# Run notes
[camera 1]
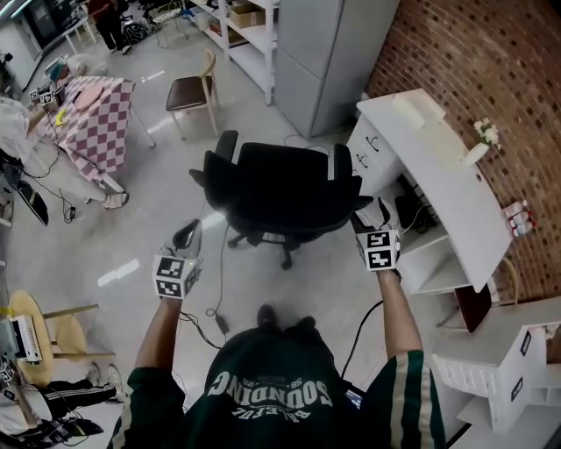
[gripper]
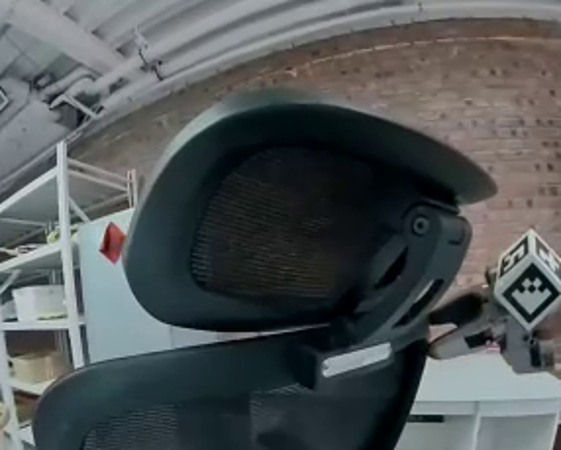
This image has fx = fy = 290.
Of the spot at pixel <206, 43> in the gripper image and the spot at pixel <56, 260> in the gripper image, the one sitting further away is the spot at pixel <206, 43> in the gripper image.
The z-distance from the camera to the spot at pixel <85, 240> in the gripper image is 1.3 m.
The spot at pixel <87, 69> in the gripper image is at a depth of 1.8 m.
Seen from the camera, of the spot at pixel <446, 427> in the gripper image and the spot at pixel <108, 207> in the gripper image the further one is the spot at pixel <108, 207> in the gripper image.
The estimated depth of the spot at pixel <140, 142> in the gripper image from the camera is 2.1 m.
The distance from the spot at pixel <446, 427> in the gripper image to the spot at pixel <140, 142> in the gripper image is 2.5 m.
